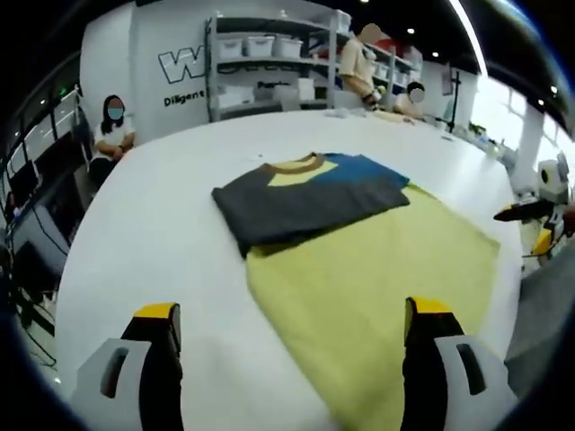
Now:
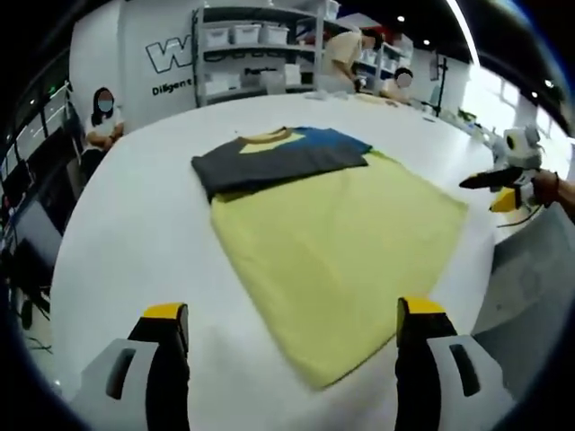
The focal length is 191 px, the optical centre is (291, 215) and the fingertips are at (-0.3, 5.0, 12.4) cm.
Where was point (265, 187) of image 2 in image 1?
[308, 237]
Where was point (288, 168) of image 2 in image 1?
[330, 211]
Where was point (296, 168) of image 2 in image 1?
[338, 211]
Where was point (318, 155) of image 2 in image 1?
[359, 194]
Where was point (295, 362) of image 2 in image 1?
out of view
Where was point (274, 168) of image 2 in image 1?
[314, 211]
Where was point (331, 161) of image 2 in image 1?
[374, 201]
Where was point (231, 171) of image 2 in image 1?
[265, 215]
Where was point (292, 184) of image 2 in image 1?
[337, 232]
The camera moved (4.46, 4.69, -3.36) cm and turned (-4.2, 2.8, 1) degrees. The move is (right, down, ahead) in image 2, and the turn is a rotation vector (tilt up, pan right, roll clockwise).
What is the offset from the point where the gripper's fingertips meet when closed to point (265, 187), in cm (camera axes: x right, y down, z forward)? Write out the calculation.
Match in image 1: (308, 237)
Lens distortion: small
Without the rotation = (308, 237) rotated by (4.2, -2.8, -1) degrees = (299, 223)
Disparity in y = 223 − 187 = 36 px
Pixels from centre = 223 − 215 = 8 px
Depth = (focal length × move down − pixels from centre × move ahead) / disparity = (191 × 4.69 − 8 × (-3.36)) / 36 = (895.79 − (-26.88)) / 36 = 922.67 / 36 = 25.6 cm
Right of the camera = (x − centre x) × depth / focal length = (265 − 291) × 25.6 / 191 = -3.5 cm
Down from the camera = (y − centre y) × depth / focal length = (187 − 215) × 25.6 / 191 = -3.8 cm
From the fingertips = (right, down, depth) − fingertips = (-3.5, -3.8, 25.6) − (-0.3, 5.0, 12.4) = (-3.2, -8.8, 13.2) cm
If I closed now, would that point be between the fingertips? no
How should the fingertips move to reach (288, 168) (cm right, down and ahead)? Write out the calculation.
Match in image 1: (330, 211)
Lens distortion: small
Without the rotation = (330, 211) rotated by (4.2, -2.8, -1) degrees = (320, 196)
Disparity in x = 320 − 288 = 32 px
Pixels from centre = 320 − 291 = 29 px
Depth = (focal length × move right − pixels from centre × move ahead) / disparity = (191 × 4.46 − 29 × (-3.36)) / 32 = (851.86 − (-97.44)) / 32 = 949.3 / 32 = 29.7 cm
Right of the camera = (x − centre x) × depth / focal length = (288 − 291) × 29.7 / 191 = -0.5 cm
Down from the camera = (y − centre y) × depth / focal length = (168 − 215) × 29.7 / 191 = -7.3 cm
From the fingertips = (right, down, depth) − fingertips = (-0.5, -7.3, 29.7) − (-0.3, 5.0, 12.4) = (-0.2, -12.3, 17.3) cm
If I closed now, would that point be between the fingertips? no
